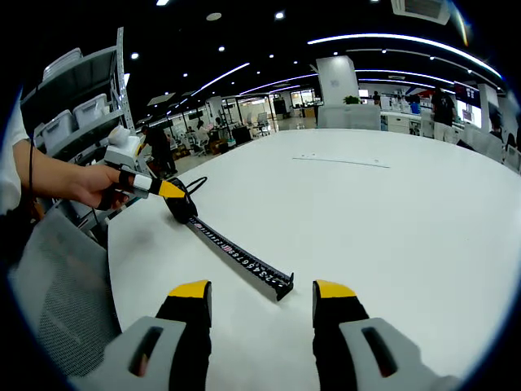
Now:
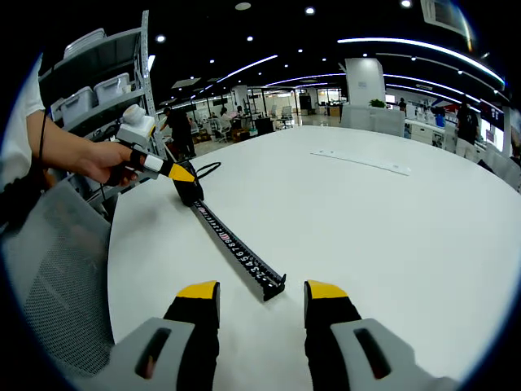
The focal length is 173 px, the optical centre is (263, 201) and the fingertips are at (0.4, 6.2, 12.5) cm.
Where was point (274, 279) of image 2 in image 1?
[283, 279]
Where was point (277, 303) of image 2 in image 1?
[288, 301]
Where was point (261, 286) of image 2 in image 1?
[273, 288]
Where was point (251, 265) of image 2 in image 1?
[259, 270]
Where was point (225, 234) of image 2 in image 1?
[227, 245]
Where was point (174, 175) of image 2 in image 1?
[164, 192]
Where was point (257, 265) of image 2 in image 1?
[264, 269]
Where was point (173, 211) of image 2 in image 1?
[169, 229]
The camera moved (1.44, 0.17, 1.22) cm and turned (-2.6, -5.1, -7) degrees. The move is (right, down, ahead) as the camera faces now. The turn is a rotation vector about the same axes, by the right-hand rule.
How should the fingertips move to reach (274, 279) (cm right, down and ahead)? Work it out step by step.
Same point in image 1: (283, 279)
Lens distortion: small
Corrected for the turn = (283, 279) rotated by (2.6, 5.1, 7) degrees = (289, 273)
Disparity in x = 289 − 274 = 15 px
Pixels from centre = 289 − 263 = 26 px
Depth = (focal length × move right − pixels from centre × move ahead) / disparity = (173 × 1.44 − 26 × 1.22) / 15 = (249.12 − 31.72) / 15 = 217.4 / 15 = 14.5 cm
Right of the camera ≈ 1.0 cm
Down from the camera ≈ 7.1 cm
From the fingertips = (right, down, depth) − fingertips = (1.0, 7.1, 14.5) − (0.4, 6.2, 12.5) = (0.6, 0.9, 2.0) cm
Would closing now pinch that exact spot? no
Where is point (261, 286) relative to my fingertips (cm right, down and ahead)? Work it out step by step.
Same point in image 1: (273, 288)
Lens distortion: small
Corrected for the turn = (273, 288) rotated by (2.6, 5.1, 7) degrees = (278, 280)
Disparity in x = 278 − 261 = 17 px
Pixels from centre = 278 − 263 = 15 px
Depth = (focal length × move right − pixels from centre × move ahead) / disparity = (173 × 1.44 − 15 × 1.22) / 17 = (249.12 − 18.3) / 17 = 230.82 / 17 = 13.6 cm
Right of the camera ≈ -0.1 cm
Down from the camera ≈ 7.3 cm
From the fingertips = (right, down, depth) − fingertips = (-0.1, 7.3, 13.6) − (0.4, 6.2, 12.5) = (-0.5, 1.1, 1.1) cm
Would closing now pinch that exact spot? maybe
